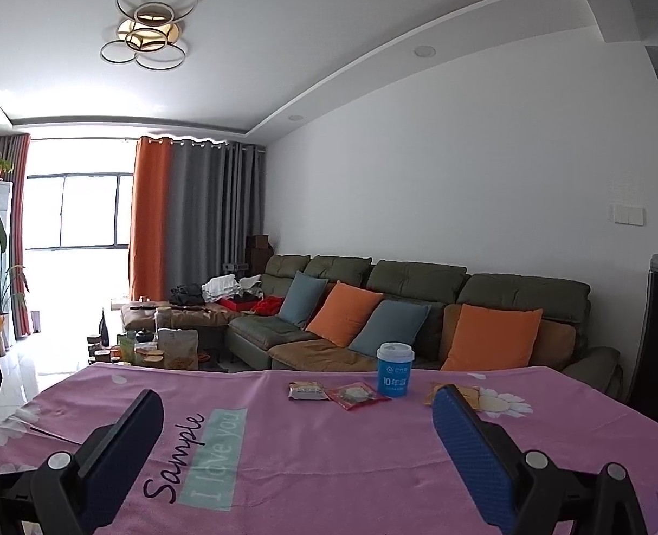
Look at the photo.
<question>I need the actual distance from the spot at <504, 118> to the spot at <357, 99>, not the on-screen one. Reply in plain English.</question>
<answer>Straight-line distance, the spot at <504, 118> to the spot at <357, 99>: 1.50 m.</answer>
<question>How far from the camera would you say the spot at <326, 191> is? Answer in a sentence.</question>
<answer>From the viewpoint of this photo, the spot at <326, 191> is 3.13 m away.</answer>
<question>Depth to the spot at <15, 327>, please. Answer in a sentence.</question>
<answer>The z-distance from the camera to the spot at <15, 327> is 2.35 m.</answer>
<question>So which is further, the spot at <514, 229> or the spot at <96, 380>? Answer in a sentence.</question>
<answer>In terms of distance to the camera, between the spot at <514, 229> and the spot at <96, 380> the larger belongs to the spot at <514, 229>.</answer>
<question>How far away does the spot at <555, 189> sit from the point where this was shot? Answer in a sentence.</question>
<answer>In this image, the depth of the spot at <555, 189> is roughly 1.46 m.</answer>
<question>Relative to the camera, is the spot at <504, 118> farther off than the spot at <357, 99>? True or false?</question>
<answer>False</answer>
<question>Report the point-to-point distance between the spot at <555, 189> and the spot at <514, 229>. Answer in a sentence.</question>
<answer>The straight-line distance between the spot at <555, 189> and the spot at <514, 229> is 0.35 m.</answer>
